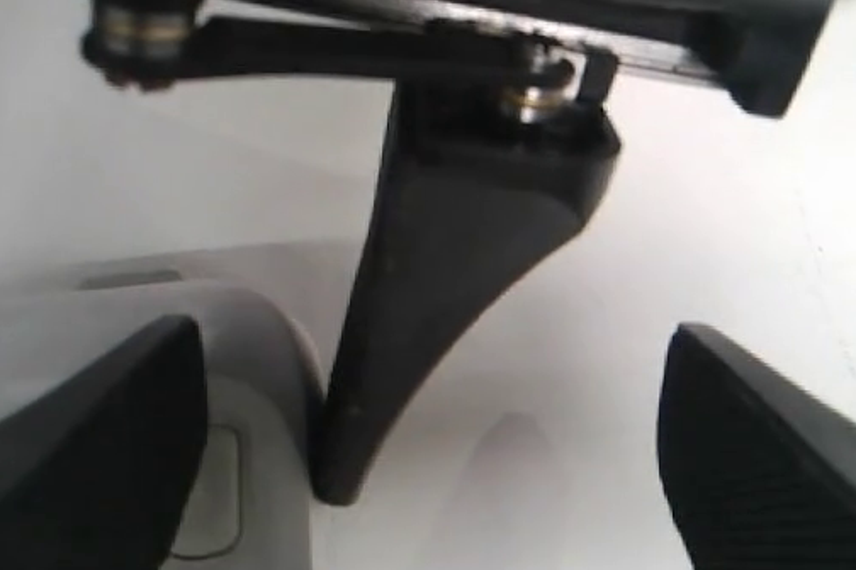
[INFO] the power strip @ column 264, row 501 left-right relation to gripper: left
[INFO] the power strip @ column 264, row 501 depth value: 115 mm
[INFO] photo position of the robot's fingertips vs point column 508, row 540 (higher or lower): higher
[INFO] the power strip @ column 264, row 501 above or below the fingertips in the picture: below
